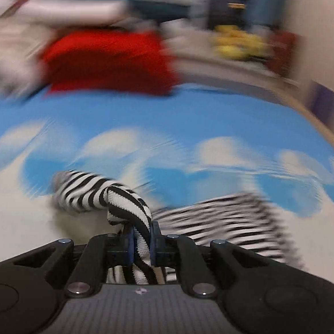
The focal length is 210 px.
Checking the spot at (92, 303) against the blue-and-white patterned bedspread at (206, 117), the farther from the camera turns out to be the blue-and-white patterned bedspread at (206, 117).
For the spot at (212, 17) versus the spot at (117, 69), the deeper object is the spot at (212, 17).
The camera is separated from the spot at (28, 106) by 0.691 m.
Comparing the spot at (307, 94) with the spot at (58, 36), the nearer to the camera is the spot at (58, 36).
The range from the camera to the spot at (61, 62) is 0.690 m.
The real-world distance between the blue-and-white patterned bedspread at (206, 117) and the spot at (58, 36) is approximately 0.730 m.
